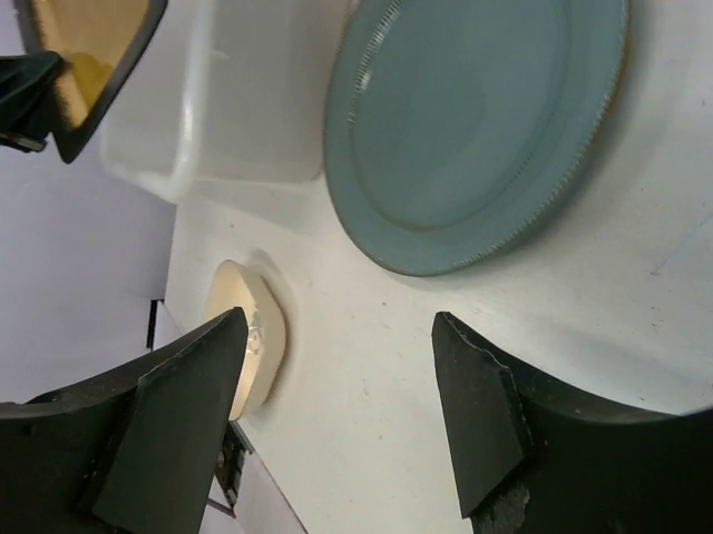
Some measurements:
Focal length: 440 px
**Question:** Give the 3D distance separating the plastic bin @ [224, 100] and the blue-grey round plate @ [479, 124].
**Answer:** 16.5 centimeters

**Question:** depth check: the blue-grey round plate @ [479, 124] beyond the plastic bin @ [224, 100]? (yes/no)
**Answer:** No

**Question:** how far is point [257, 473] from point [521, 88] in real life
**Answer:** 43.2 centimeters

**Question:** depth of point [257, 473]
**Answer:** 45.9 centimeters

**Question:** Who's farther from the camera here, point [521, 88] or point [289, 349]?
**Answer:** Point [289, 349]

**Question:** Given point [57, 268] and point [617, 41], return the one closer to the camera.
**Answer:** Point [617, 41]

